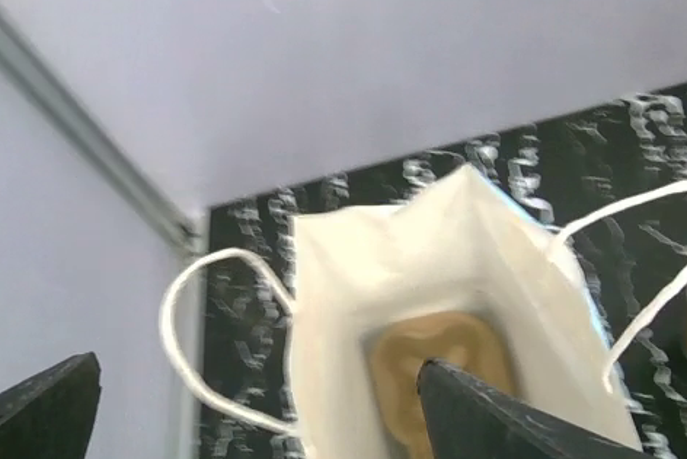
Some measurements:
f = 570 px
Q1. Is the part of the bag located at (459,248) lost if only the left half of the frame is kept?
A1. Yes

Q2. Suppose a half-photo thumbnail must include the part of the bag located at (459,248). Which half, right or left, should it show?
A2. Right

